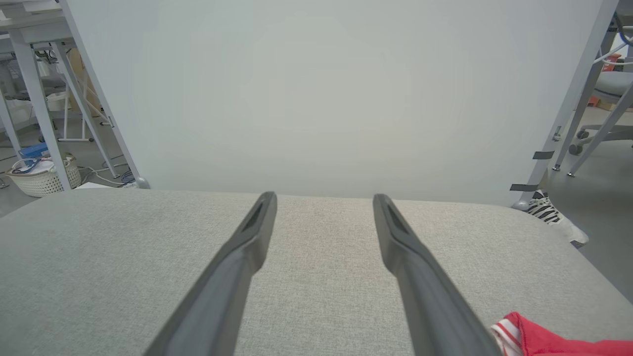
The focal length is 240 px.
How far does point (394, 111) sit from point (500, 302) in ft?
1.398

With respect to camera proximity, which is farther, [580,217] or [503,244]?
[580,217]

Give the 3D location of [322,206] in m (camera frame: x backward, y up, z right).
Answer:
(-0.443, -0.055, 0.012)

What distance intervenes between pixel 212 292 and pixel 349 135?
581 millimetres

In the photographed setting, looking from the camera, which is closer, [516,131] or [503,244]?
[503,244]

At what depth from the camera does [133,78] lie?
2.100 feet

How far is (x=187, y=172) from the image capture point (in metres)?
0.773

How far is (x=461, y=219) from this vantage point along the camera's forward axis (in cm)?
40.2

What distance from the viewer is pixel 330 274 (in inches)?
11.90

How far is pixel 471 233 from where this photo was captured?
1.207 ft

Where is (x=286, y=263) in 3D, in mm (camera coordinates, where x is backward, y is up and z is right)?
(-319, -115, -39)

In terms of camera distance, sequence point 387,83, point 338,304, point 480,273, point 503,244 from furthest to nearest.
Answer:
point 387,83 → point 503,244 → point 480,273 → point 338,304

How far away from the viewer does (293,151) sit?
2.191 feet

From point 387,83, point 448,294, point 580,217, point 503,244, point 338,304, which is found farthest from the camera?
point 580,217

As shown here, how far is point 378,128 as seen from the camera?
0.598 meters

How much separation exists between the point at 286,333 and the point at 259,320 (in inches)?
1.28

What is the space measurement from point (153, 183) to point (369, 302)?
0.840 meters

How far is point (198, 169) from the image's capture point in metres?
0.758

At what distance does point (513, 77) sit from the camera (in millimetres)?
497

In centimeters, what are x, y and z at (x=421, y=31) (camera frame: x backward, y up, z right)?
(-48.4, 29.4, 21.4)

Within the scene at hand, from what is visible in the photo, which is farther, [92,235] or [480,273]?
[92,235]

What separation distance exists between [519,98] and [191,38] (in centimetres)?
75.6

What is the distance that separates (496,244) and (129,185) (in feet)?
4.871
